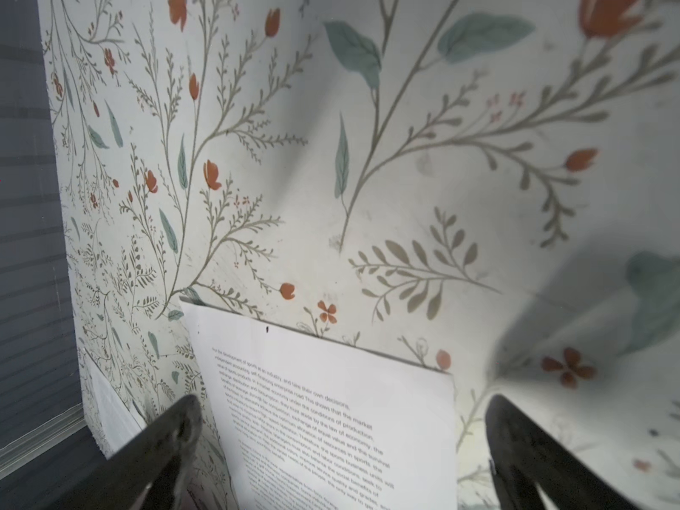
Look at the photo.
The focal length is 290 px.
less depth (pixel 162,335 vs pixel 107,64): Pixel 107,64.
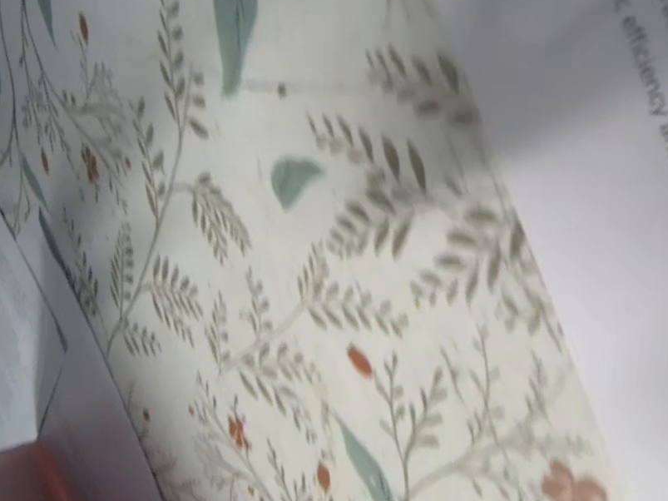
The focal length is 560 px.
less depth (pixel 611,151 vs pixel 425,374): Pixel 611,151.
